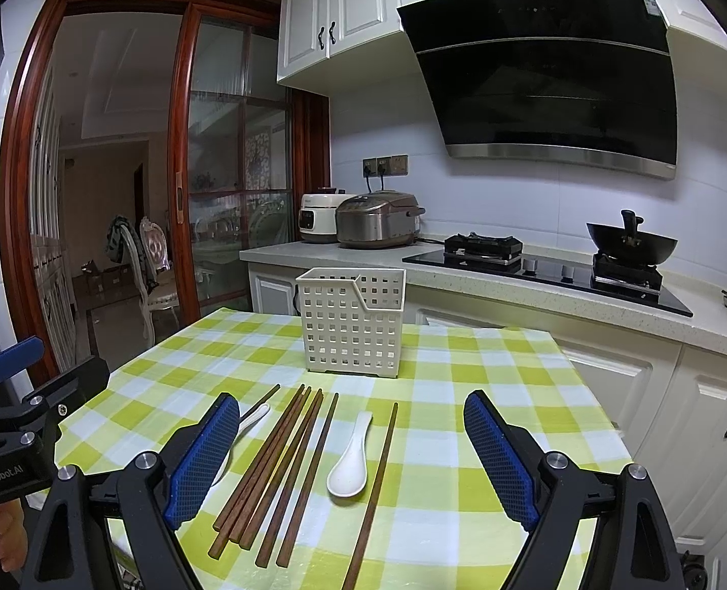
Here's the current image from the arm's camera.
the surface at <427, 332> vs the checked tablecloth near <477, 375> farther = The surface at <427, 332>.
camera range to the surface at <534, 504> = 5.9 cm.
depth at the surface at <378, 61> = 107.9 cm.
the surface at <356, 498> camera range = 24.2 cm.
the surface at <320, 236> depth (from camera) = 134.9 cm.
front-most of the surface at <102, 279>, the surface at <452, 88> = The surface at <452, 88>.
